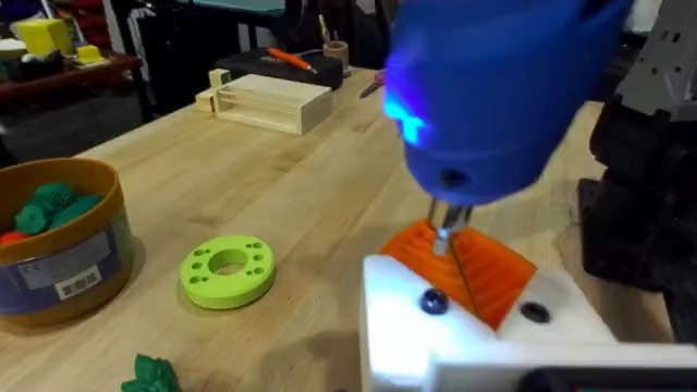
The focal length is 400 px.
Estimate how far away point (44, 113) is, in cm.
298.5
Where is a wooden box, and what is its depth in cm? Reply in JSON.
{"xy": [259, 101], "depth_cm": 70.3}
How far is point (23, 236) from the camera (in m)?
0.338
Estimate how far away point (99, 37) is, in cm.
316.6
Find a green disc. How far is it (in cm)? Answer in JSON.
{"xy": [229, 267], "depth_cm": 40.0}
